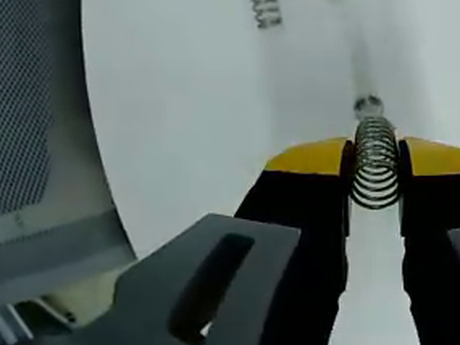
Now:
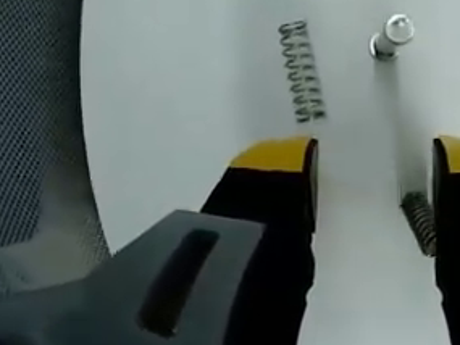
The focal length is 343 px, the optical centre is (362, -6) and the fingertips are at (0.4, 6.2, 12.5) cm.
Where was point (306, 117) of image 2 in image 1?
[264, 24]
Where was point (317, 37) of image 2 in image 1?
out of view
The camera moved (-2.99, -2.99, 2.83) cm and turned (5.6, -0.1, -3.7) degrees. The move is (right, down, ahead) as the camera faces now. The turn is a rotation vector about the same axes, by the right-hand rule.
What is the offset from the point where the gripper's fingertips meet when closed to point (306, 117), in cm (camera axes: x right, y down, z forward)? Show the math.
Same point in image 1: (264, 24)
Lens distortion: too large to triangulate
Estimated depth ≈ 16.8 cm
Right of the camera ≈ -2.9 cm
Down from the camera ≈ 6.4 cm
Offset = (right, down, depth) − fingertips = (-2.9, 6.4, 16.8) − (0.4, 6.2, 12.5) = (-3.3, 0.2, 4.3) cm
Would the fingertips close on that exact spot? no
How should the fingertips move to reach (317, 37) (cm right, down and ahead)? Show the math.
Same point in image 1: out of view, so can't triangulate
Estimated depth ≈ 18.2 cm
Right of the camera = (x − centre x) × depth / focal length = (317 − 362) × 18.2 / 343 = -2.4 cm
Down from the camera = (y − centre y) × depth / focal length = (37 − (-6)) × 18.2 / 343 = 2.3 cm
Offset = (right, down, depth) − fingertips = (-2.4, 2.3, 18.2) − (0.4, 6.2, 12.5) = (-2.8, -3.9, 5.7) cm
Would the fingertips close on that exact spot? no
